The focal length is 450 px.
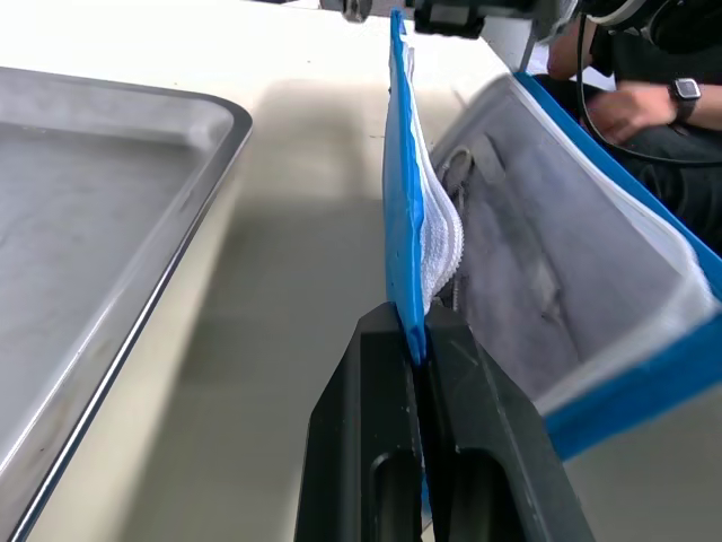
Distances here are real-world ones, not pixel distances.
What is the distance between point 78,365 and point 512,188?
170mm

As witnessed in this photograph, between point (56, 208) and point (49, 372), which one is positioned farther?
point (56, 208)

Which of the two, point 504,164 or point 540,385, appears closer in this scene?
point 540,385

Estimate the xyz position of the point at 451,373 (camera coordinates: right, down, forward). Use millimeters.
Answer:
(14, 16, 68)

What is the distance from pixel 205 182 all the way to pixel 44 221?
0.08 meters

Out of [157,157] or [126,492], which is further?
[157,157]

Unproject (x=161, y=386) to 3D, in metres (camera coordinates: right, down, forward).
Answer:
(-0.066, 0.039, 0.146)

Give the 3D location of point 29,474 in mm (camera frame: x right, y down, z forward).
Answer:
(-91, 56, 119)

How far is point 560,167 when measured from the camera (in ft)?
0.49

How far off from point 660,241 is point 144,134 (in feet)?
0.92

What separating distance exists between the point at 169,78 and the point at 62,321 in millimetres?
283

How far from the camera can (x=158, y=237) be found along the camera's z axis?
0.20m

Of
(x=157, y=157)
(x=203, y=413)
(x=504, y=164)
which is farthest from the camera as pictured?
(x=157, y=157)

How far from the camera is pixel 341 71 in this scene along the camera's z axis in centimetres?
41.9

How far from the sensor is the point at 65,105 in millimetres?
270

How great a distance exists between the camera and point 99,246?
19.8cm

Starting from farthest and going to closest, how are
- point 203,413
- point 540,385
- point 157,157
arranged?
1. point 157,157
2. point 203,413
3. point 540,385

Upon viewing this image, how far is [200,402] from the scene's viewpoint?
143mm

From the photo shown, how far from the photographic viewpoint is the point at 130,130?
0.28 meters

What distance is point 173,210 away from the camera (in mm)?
216

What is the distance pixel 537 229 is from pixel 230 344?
0.12m

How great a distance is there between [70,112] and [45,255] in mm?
129

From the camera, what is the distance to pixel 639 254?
0.347 feet
